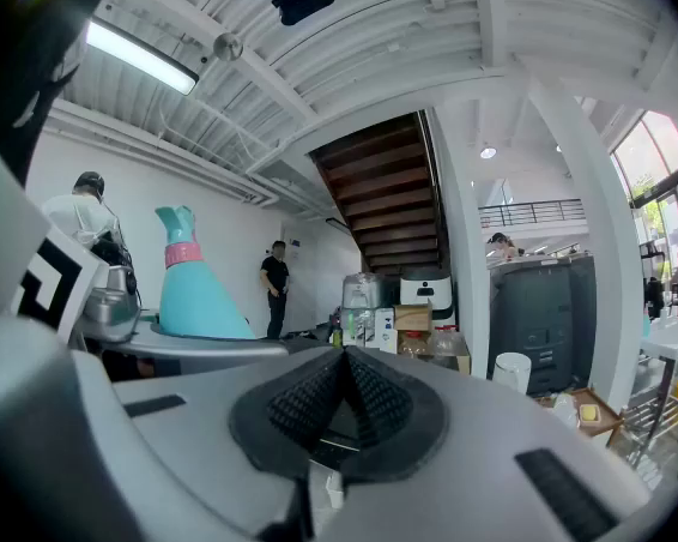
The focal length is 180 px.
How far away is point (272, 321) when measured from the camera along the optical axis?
8.521 feet

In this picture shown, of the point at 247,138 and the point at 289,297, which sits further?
the point at 289,297

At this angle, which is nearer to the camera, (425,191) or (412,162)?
(412,162)

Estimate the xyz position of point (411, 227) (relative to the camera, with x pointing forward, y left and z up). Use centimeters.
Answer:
(226.4, -97.1, 58.4)

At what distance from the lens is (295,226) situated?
3257mm

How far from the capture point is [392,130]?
4.483ft

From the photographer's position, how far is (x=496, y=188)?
4354 millimetres

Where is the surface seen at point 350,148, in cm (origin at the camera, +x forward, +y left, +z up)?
(160.1, -10.1, 124.4)

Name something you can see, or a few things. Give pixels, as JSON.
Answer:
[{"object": "spray bottle", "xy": [192, 288]}]

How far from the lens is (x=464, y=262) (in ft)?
3.594

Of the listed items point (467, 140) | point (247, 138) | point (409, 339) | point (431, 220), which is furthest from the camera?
point (467, 140)

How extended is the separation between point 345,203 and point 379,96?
4.426 feet

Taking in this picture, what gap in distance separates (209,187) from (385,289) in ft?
8.741

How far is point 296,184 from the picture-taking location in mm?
2499

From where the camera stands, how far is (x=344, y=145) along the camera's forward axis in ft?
5.352

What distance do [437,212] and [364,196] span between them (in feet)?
2.977

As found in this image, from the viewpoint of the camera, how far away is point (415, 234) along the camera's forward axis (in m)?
2.239

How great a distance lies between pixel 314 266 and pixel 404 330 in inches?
98.56
